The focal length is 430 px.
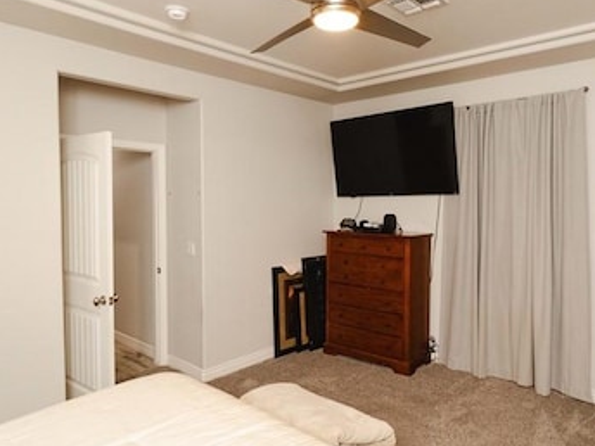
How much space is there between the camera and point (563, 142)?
9.99ft

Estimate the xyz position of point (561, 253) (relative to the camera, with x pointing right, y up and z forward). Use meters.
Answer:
(2.05, -0.23, 3.10)

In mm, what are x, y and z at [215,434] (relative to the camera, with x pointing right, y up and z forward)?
(-272, -735, 1551)

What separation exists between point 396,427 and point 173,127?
3041 mm

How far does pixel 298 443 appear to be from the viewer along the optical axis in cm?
147

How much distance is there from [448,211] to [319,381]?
186cm

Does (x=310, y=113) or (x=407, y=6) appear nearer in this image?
(x=407, y=6)

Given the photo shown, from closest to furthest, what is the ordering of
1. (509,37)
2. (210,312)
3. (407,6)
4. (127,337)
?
(407,6) → (509,37) → (210,312) → (127,337)

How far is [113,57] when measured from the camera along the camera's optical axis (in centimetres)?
315

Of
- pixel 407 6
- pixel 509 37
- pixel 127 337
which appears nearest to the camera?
pixel 407 6

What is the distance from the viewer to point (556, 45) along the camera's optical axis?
8.98 feet

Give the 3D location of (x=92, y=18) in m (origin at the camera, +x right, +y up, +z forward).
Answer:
(-1.17, 1.20, 2.62)

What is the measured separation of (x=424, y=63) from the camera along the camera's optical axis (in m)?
3.38

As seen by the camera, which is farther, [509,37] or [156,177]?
[156,177]

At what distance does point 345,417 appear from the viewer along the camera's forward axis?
2.03m

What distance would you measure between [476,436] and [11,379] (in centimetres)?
287

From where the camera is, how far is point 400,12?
252cm

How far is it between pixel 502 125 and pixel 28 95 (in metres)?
3.39

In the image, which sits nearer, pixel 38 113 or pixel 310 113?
pixel 38 113

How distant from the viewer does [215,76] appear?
3717 mm

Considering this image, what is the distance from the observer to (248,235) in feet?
13.3

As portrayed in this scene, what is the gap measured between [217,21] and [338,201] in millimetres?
2433

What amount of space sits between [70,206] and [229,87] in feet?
5.22
